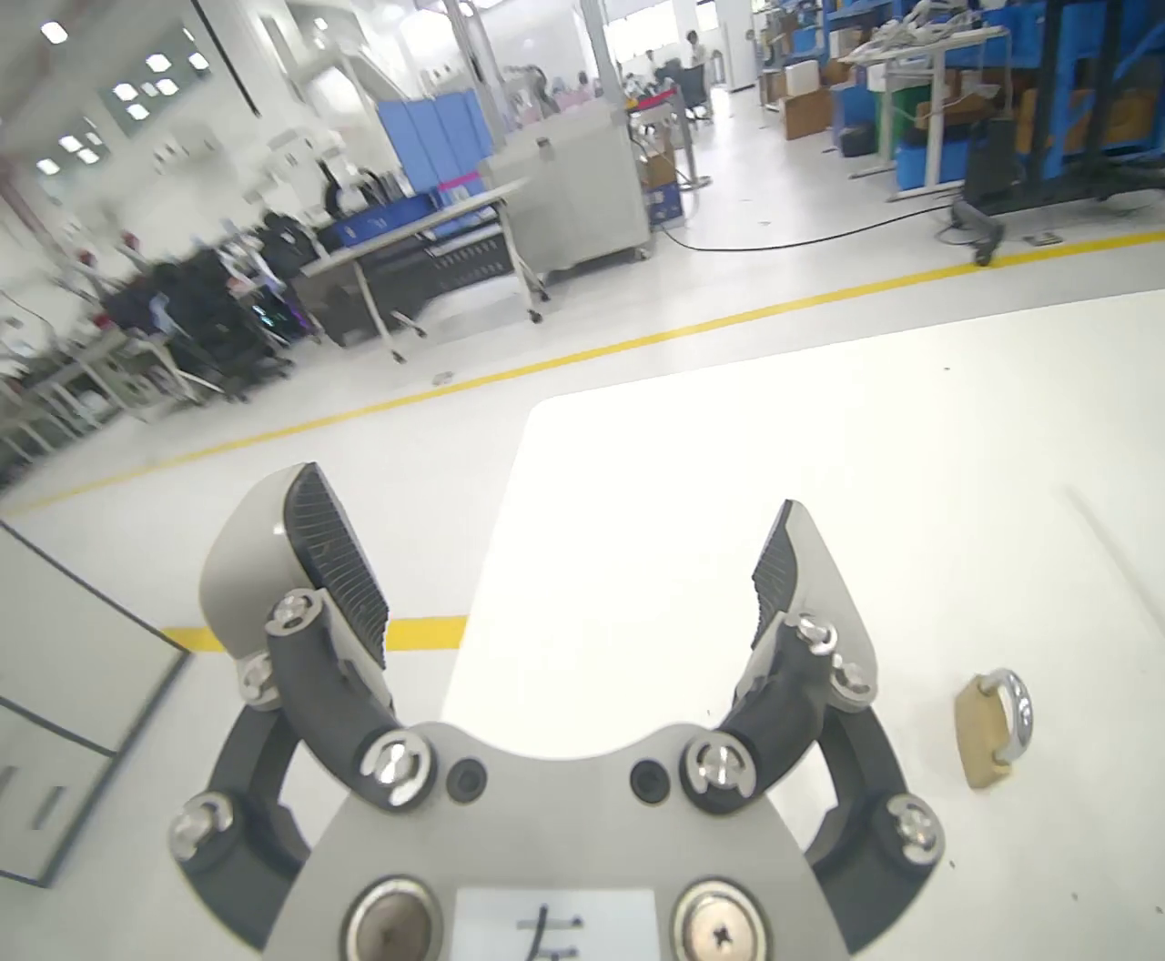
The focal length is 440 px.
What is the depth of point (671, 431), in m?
0.431
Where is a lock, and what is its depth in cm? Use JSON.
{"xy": [993, 745], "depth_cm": 18.0}
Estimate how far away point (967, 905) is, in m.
0.164
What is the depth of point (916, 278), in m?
1.671
